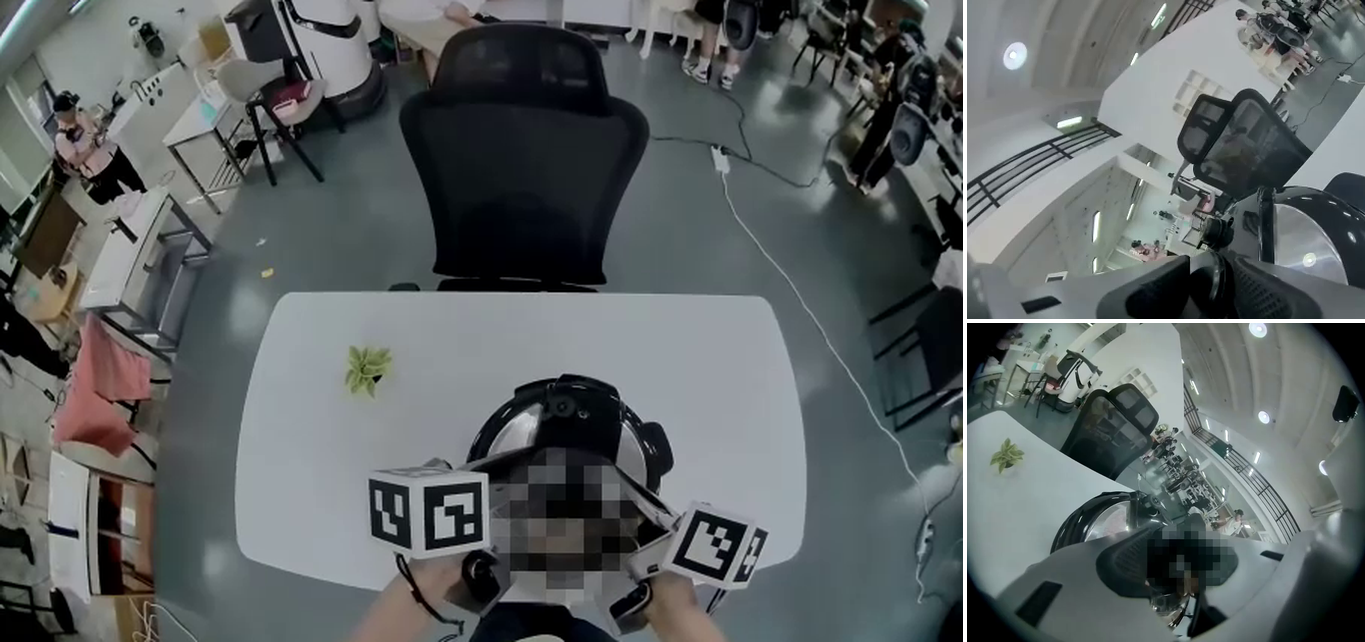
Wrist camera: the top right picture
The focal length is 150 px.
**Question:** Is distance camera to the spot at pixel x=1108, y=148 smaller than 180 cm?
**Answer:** Nope.

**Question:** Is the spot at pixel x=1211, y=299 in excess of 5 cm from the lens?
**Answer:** Yep.

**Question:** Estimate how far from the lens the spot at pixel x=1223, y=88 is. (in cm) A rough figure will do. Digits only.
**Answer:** 304

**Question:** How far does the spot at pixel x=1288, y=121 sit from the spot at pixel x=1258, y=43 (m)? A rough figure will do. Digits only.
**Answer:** 2.10

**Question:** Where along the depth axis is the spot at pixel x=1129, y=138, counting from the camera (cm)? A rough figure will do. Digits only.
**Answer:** 411

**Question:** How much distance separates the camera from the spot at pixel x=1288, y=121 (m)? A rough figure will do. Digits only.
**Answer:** 1.71

